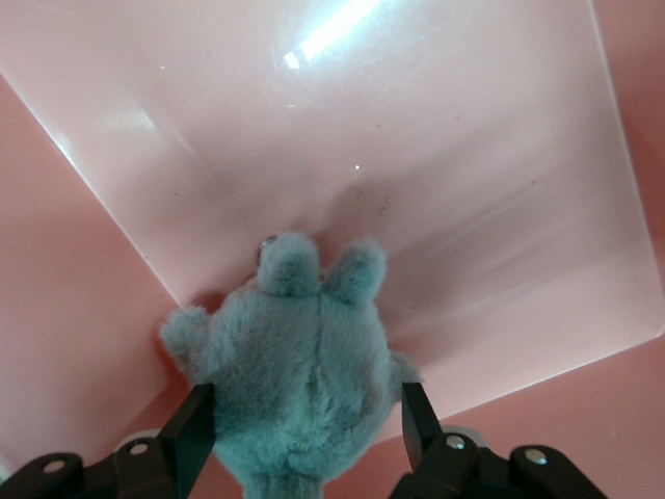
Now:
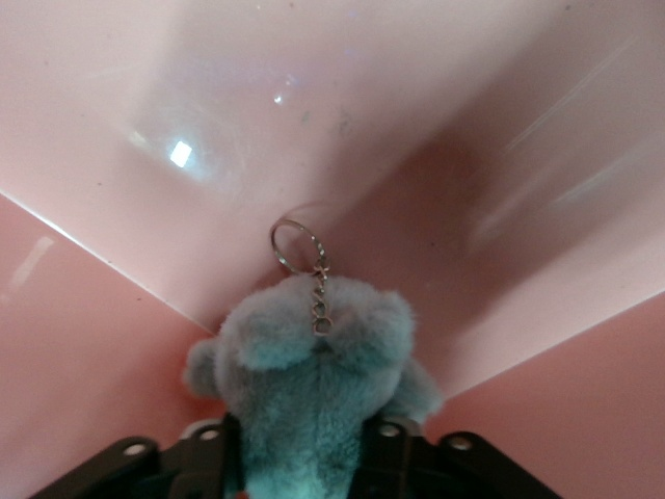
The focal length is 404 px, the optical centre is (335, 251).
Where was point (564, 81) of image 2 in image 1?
[523, 223]
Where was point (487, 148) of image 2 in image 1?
[469, 250]
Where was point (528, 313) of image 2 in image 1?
[464, 375]
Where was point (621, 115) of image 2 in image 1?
[550, 252]
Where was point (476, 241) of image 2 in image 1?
[444, 312]
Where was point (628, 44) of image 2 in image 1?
[560, 213]
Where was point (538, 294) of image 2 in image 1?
[474, 362]
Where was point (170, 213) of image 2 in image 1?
[224, 233]
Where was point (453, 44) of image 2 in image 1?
[467, 181]
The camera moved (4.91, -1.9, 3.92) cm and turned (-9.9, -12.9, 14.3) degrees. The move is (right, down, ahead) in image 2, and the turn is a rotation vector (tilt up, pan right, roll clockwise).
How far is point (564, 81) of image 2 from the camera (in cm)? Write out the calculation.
In image 1: (523, 223)
Lens distortion: small
Without the rotation = (523, 223) rotated by (9.9, 12.9, -14.3) degrees = (634, 74)
Disparity in x = 634 - 564 = 70 px
Pixels from centre = 634 - 335 = 299 px
Depth = (focal length × move right - pixels from centre × move ahead) / disparity = (404 × 4.91 - 299 × 3.92) / 70 = (1983.64 - 1172.08) / 70 = 811.56 / 70 = 11.6 cm
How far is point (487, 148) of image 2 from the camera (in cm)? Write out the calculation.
In image 1: (469, 250)
Lens distortion: small
Without the rotation = (469, 250) rotated by (9.9, 12.9, -14.3) degrees = (570, 126)
Disparity in x = 570 - 487 = 83 px
Pixels from centre = 570 - 335 = 235 px
Depth = (focal length × move right - pixels from centre × move ahead) / disparity = (404 × 4.91 - 235 × 3.92) / 83 = (1983.64 - 921.2) / 83 = 1062.44 / 83 = 12.8 cm
